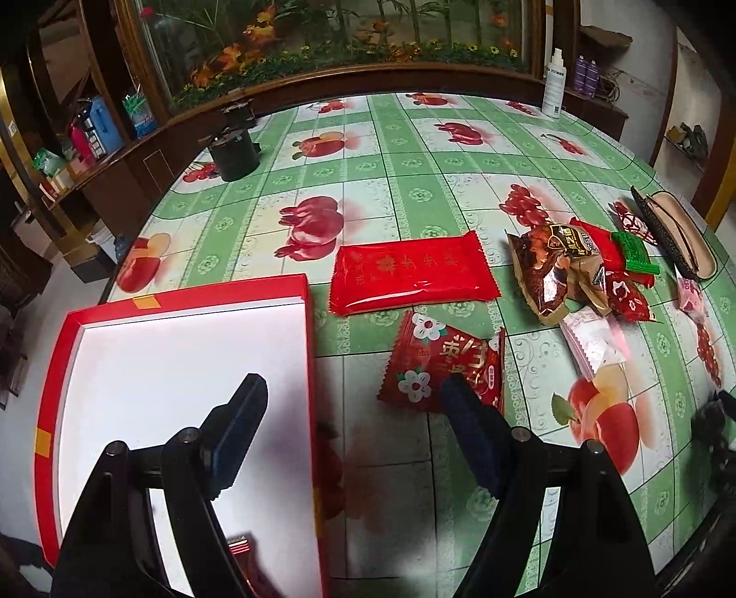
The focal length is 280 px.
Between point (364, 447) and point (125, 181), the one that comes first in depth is point (364, 447).
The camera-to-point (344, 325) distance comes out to 18.5 centimeters.
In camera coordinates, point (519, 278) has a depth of 17.0 centimeters.
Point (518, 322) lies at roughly 16.9 centimeters from the camera.
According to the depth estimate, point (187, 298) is 18.3 centimeters from the camera.
